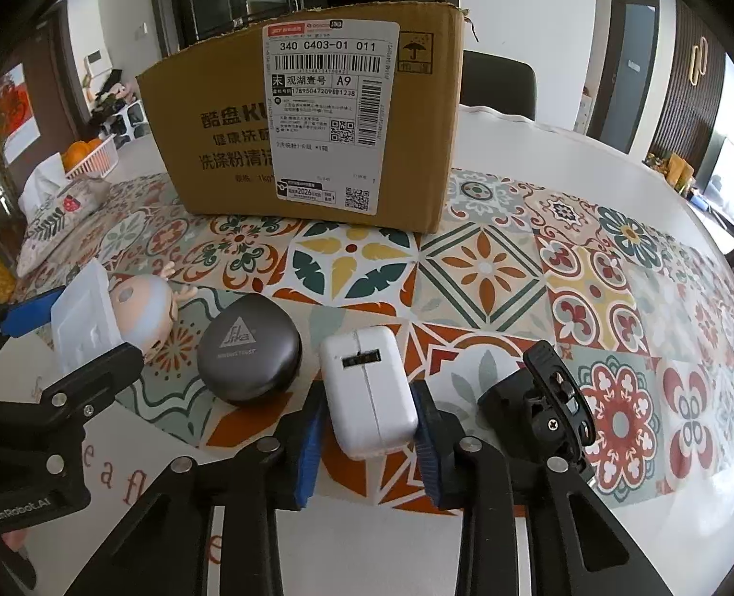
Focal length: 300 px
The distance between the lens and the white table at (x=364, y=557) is 0.089 m.
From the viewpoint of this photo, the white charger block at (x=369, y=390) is 0.097 m away.
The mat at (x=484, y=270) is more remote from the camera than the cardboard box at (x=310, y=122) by 0.034 m.
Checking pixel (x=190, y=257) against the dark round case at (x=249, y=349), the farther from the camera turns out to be pixel (x=190, y=257).
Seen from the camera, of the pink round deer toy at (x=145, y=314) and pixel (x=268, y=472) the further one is the pink round deer toy at (x=145, y=314).
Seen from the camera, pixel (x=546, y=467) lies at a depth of 0.061 m.
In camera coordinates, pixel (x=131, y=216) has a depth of 0.267 m.
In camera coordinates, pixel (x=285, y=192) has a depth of 0.195 m.
